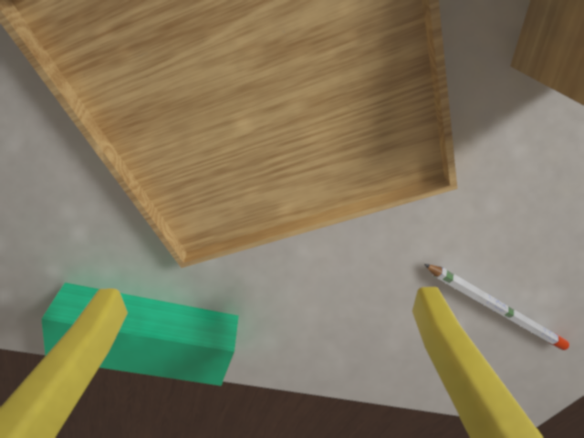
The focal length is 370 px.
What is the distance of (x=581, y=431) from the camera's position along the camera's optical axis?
6.106ft

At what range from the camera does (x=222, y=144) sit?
0.165 m

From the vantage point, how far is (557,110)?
16.2 centimetres

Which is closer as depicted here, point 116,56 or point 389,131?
point 116,56

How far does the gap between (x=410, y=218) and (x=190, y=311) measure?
0.464 ft

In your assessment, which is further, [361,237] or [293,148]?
[361,237]

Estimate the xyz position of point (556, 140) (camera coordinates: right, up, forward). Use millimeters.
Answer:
(121, 36, 171)

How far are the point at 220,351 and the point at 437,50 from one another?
0.613 feet

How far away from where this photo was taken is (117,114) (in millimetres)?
156

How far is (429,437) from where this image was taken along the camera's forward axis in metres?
1.868

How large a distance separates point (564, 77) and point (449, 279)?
0.401 feet

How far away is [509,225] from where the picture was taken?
0.655ft

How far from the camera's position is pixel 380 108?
15.7cm

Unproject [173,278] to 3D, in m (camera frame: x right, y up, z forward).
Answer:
(-0.069, -0.035, 0.218)

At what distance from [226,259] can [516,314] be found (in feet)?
0.605

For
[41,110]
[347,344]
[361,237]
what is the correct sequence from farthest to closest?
[347,344] > [361,237] > [41,110]

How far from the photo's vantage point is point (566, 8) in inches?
4.69
